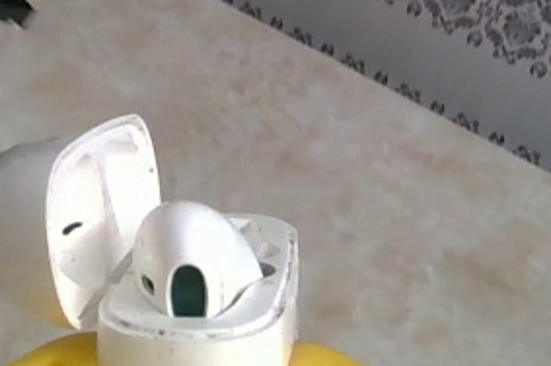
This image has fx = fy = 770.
Pretend the robot grabs the lid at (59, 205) and brings it to the earbud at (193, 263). Does the gripper carry it left or right in the frame?
Right.
Is the earbud narrow enough relative to a 1 inch gripper opening? (Y/N)
Y.
